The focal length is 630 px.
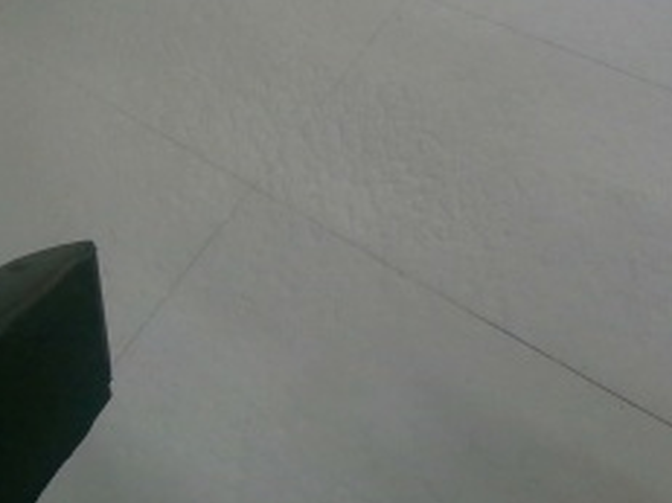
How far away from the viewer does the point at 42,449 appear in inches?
2.92

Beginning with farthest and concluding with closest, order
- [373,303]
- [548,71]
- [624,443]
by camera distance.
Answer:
1. [548,71]
2. [373,303]
3. [624,443]

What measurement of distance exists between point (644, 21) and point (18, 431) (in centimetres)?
21.1

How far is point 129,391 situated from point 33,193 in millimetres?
79

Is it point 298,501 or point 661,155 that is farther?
point 661,155

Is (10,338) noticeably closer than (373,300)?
Yes

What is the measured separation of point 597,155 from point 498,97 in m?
0.036

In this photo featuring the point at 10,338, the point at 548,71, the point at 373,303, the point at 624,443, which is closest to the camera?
the point at 10,338

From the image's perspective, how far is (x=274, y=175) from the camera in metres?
0.199

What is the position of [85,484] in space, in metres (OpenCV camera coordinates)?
(-0.066, 0.061, 0.171)

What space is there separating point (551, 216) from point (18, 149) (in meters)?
0.178

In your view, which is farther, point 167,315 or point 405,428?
point 167,315

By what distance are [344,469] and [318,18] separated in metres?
0.151

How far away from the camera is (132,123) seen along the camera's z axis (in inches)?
8.53

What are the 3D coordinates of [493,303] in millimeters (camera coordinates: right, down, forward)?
(43, 14, 172)

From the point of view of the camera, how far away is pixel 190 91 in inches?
8.58

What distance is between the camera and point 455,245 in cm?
18.0

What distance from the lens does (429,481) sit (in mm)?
157

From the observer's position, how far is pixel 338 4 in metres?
0.223

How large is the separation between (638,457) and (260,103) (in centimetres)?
15.2

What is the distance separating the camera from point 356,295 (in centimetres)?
17.9

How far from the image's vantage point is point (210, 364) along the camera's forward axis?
17.8 cm

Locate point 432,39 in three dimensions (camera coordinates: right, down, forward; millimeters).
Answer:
(33, -72, 211)
